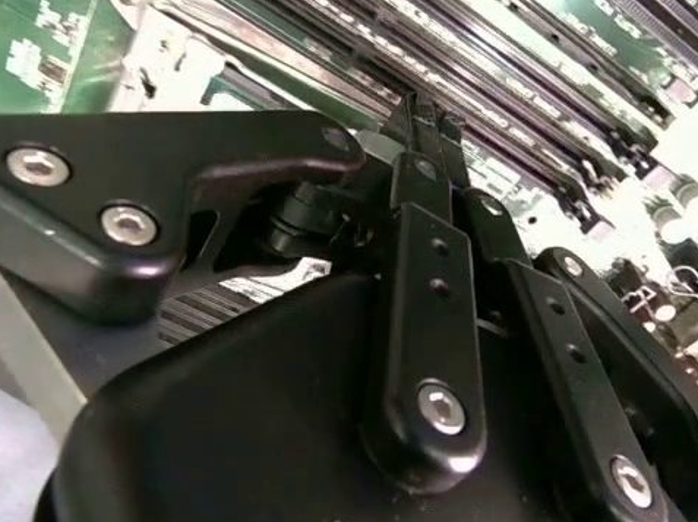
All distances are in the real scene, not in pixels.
the spot at pixel (x=400, y=277) to the spot at pixel (x=568, y=332) dist - 32 mm.
the spot at pixel (x=568, y=332) depth - 97 mm.
est. distance the spot at pixel (x=397, y=227) to the spot at pixel (x=82, y=123) - 52 mm.
distance to the spot at pixel (x=397, y=227) minus distance to the spot at pixel (x=332, y=465) - 36 mm.
